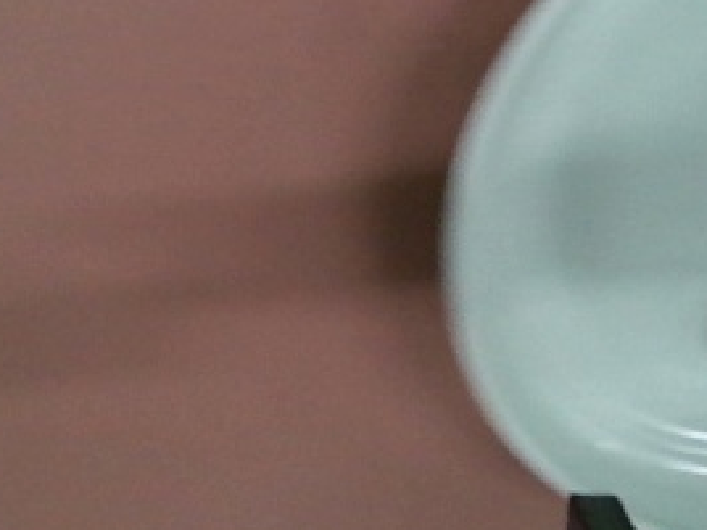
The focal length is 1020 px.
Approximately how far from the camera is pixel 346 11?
0.782 feet

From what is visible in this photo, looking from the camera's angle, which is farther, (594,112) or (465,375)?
(465,375)

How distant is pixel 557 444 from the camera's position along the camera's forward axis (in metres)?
0.276

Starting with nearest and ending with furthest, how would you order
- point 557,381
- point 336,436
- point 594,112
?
point 594,112 < point 557,381 < point 336,436

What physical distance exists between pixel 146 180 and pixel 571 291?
4.45 inches

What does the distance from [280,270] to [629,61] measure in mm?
103

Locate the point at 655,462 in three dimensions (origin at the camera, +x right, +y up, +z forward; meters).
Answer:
(0.083, -0.054, 0.290)

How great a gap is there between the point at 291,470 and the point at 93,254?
8.8 centimetres

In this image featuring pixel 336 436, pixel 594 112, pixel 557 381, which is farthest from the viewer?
pixel 336 436

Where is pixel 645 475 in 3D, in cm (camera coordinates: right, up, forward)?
(8.0, -5.7, 28.9)

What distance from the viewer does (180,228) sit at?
26.5cm

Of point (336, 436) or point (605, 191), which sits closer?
point (605, 191)

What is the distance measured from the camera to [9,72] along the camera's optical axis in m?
0.243

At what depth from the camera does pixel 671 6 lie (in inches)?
9.18

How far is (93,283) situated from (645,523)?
16.2 cm

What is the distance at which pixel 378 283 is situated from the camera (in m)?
0.275

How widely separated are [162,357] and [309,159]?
72 mm

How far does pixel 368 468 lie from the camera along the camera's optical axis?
306 millimetres

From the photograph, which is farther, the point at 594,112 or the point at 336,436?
the point at 336,436

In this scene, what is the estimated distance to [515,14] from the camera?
24.0cm

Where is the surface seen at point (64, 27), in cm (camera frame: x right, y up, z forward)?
(-6.9, 5.7, 23.9)

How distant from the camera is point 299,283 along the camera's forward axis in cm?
27.4

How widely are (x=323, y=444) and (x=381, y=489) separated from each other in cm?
2.4
